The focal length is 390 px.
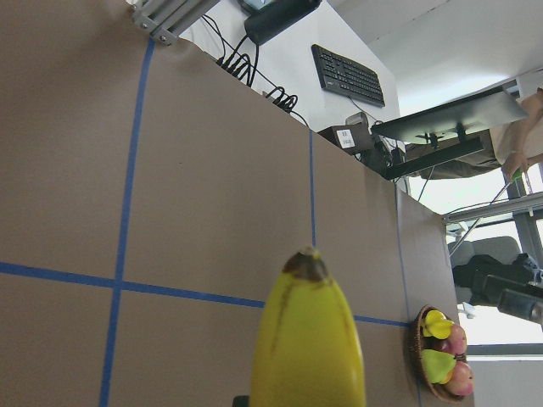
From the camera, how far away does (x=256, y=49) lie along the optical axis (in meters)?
0.89

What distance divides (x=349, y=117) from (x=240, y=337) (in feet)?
2.52

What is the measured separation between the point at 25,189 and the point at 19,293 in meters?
0.10

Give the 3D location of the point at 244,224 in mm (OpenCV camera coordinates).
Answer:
(-41, 30, 608)

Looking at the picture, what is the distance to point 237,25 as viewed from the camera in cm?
87.9

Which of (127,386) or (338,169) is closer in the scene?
(127,386)

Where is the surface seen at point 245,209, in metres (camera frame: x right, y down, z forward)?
(-0.041, 0.007, 0.617)

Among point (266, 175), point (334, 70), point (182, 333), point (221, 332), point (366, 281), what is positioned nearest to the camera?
point (182, 333)

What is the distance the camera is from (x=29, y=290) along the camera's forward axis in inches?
15.00

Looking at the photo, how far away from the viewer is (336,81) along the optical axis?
112.1 cm

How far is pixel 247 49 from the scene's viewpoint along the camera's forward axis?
34.91 inches

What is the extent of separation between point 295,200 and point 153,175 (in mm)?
280

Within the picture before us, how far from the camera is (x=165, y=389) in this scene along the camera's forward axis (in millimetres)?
450

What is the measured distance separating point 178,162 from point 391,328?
0.57 metres

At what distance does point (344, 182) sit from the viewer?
850mm

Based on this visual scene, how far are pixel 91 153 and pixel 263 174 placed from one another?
0.29m

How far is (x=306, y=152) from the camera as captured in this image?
0.78 m

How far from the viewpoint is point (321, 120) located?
1.03 m

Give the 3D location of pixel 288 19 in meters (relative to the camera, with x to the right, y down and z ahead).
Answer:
(0.039, -0.417, 0.886)

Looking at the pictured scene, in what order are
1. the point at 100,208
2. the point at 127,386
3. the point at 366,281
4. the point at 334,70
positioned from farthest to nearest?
the point at 334,70 → the point at 366,281 → the point at 100,208 → the point at 127,386

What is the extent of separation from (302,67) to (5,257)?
33.62 inches

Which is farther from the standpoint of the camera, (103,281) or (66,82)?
(66,82)

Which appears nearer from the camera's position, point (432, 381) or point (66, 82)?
point (66, 82)
